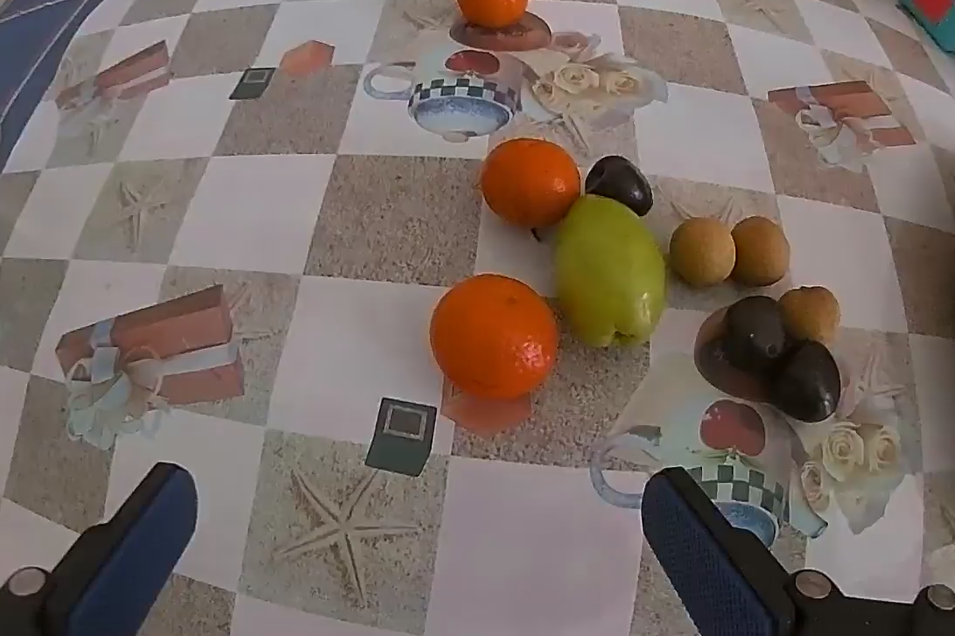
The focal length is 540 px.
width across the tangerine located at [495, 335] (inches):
1.6
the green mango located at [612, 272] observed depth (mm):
159
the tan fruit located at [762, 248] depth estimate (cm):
17.0
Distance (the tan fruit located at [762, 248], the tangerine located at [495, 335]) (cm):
11.1
